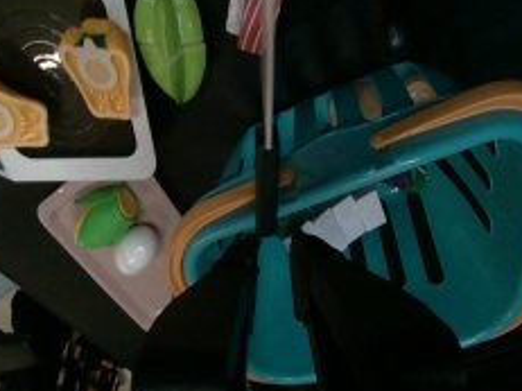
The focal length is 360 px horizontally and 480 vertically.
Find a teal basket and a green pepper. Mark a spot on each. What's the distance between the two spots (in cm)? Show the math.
Teal basket: at (464, 233), depth ≈ 32.2 cm
Green pepper: at (168, 19), depth ≈ 25.5 cm
Gap across the image ≈ 28.1 cm
Depth gap = 32.2 - 25.5 = 6.7 cm
Straight-line distance = sqrt(gap across the image^2 + depth gap^2) = sqrt(28.1^2 + 6.7^2) = 28.9 cm
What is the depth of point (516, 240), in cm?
25.7
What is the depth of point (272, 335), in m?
0.36
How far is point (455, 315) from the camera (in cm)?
31.1
